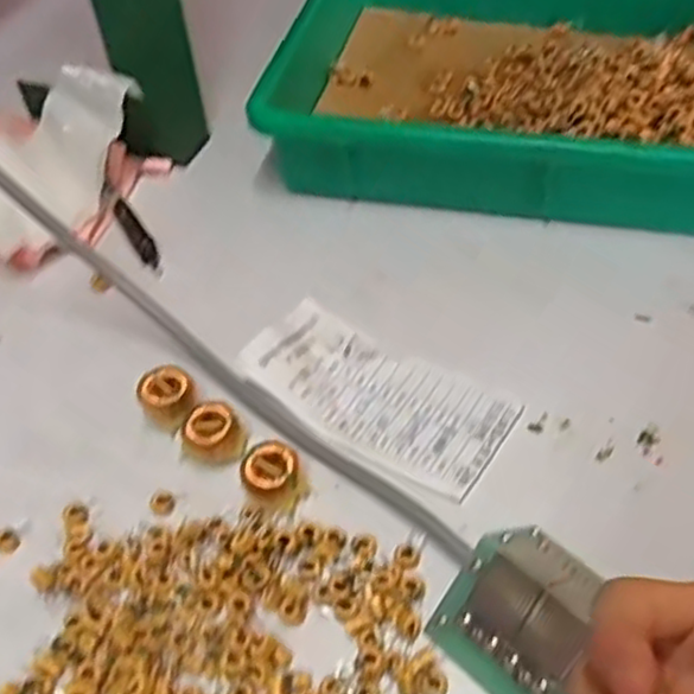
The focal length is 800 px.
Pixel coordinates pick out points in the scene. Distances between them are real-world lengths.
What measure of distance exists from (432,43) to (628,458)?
15.63 inches

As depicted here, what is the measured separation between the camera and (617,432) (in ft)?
1.295

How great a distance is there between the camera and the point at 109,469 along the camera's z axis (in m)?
0.412

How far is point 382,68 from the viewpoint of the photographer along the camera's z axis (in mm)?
626

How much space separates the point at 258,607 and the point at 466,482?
11.4 cm

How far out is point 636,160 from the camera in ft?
1.490

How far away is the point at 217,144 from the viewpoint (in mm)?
609

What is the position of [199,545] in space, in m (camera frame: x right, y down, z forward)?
(-0.067, 0.092, 0.363)

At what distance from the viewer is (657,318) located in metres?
0.450

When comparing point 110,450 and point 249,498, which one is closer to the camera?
point 249,498

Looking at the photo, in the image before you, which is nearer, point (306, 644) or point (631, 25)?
point (306, 644)

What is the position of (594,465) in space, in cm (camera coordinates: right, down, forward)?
(12.2, 5.9, 38.3)

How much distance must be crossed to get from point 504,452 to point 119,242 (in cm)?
28.8

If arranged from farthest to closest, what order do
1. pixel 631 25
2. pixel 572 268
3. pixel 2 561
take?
pixel 631 25 → pixel 572 268 → pixel 2 561

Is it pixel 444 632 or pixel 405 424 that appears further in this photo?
pixel 405 424

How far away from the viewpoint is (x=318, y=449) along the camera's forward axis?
0.401 m

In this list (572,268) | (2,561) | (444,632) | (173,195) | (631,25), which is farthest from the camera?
(631,25)

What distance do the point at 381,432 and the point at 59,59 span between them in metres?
0.378

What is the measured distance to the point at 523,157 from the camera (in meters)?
0.475

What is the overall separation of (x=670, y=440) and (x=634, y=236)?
154 mm

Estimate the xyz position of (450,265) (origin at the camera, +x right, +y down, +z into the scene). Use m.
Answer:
(0.062, -0.045, 0.487)

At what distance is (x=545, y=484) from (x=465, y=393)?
6.7cm

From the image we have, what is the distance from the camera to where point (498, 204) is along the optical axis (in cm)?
51.1
